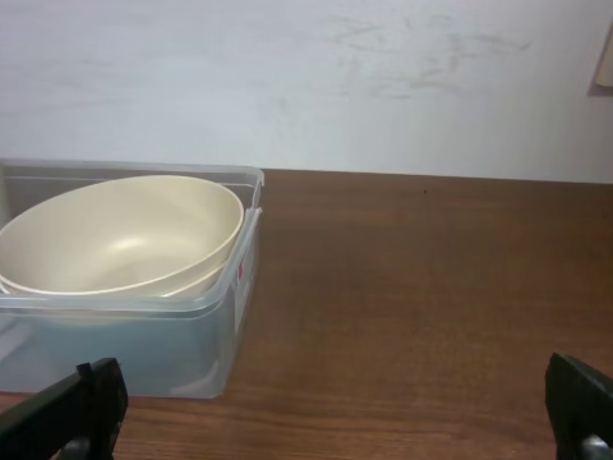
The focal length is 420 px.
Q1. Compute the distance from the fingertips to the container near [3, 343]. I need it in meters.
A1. 0.244

